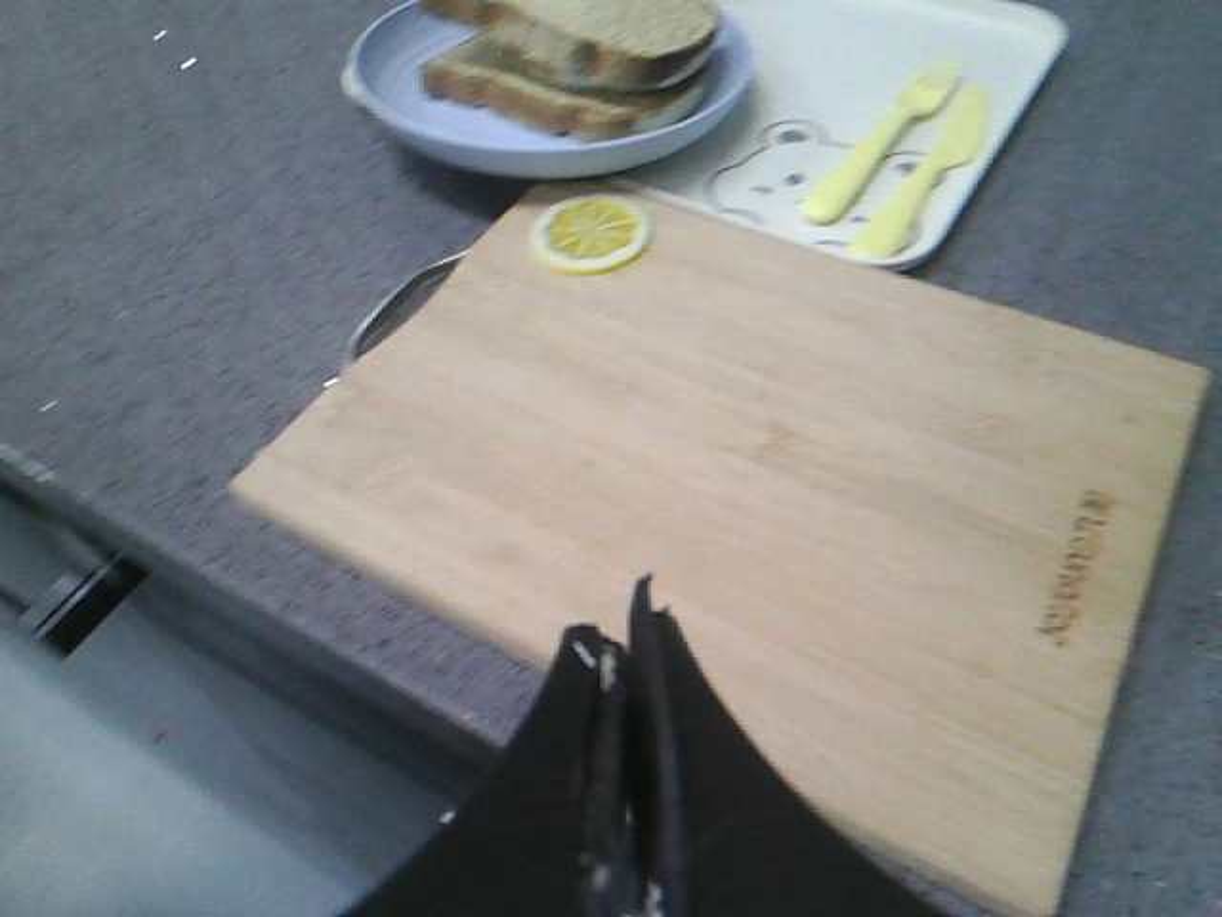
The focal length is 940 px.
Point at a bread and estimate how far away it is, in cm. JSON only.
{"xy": [478, 75], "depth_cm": 52.4}
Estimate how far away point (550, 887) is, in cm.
6.4
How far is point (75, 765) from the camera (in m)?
1.21
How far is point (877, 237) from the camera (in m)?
0.47
